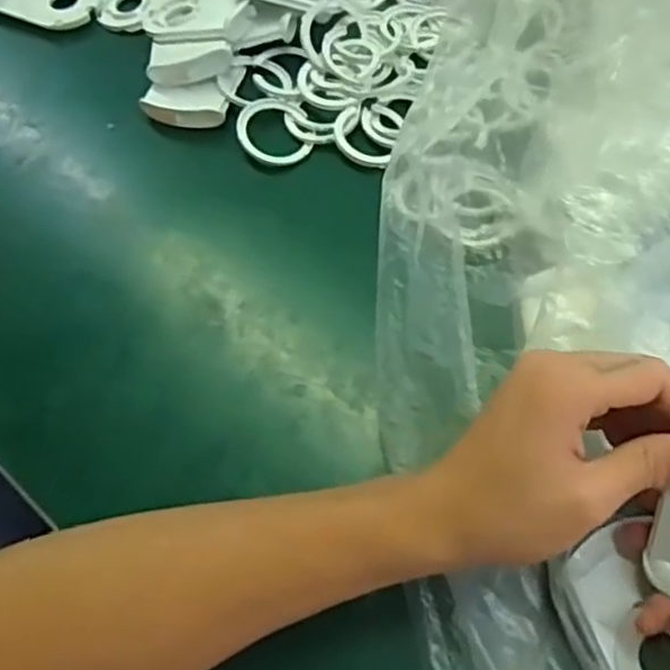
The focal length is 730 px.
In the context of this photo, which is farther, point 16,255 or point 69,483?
point 16,255

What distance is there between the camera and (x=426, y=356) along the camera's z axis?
1.241 ft

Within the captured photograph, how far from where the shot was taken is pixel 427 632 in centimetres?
34.4

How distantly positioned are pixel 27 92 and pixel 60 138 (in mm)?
61

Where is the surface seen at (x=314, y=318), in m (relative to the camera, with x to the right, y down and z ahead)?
(-0.011, -0.011, 0.429)

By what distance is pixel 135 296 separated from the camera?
0.444m

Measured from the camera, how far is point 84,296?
17.51 inches

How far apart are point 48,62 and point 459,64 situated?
33.1cm

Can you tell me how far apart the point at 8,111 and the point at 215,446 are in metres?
0.313

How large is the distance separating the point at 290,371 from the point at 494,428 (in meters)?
0.147

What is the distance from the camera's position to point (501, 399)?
30.4cm

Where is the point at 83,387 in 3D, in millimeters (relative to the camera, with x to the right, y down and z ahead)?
(-137, 26, 423)

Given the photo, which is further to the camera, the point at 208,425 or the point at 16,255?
the point at 16,255

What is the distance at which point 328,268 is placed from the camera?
446 mm

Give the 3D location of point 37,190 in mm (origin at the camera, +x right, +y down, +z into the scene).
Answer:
(-194, -98, 492)

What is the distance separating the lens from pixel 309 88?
50.5 cm

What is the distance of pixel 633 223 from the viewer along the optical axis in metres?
0.348

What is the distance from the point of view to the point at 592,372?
0.287 m

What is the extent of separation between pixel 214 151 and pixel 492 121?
0.192 metres

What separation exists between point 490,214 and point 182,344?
0.195 meters
